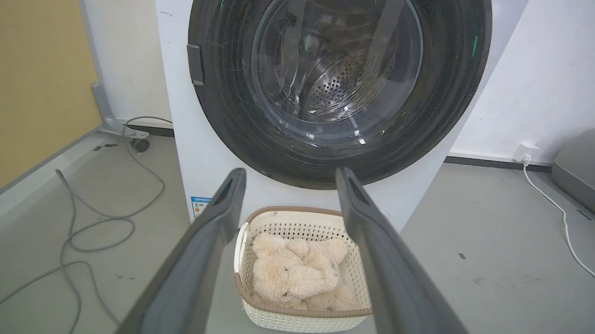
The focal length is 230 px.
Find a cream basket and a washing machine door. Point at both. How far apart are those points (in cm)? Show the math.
Cream basket: at (246, 306), depth ≈ 41.2 cm
Washing machine door: at (455, 93), depth ≈ 40.6 cm
Gap across the image ≈ 54.9 cm
Depth gap = 41.2 - 40.6 = 0.6 cm
Straight-line distance = sqrt(gap across the image^2 + depth gap^2) = sqrt(54.9^2 + 0.6^2) = 54.9 cm
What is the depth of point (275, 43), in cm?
41.9
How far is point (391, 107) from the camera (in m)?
0.481
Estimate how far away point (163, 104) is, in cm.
99.7
